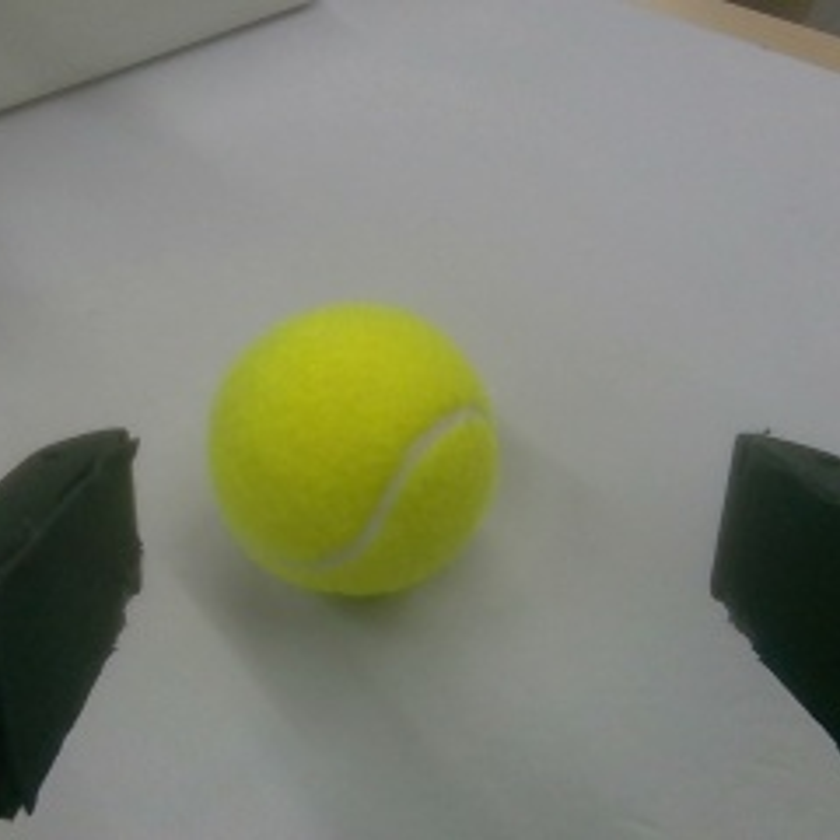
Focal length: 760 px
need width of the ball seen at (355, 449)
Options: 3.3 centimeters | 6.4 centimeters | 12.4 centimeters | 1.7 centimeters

6.4 centimeters

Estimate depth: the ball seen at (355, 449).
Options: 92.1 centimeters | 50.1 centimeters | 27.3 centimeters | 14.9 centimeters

14.9 centimeters

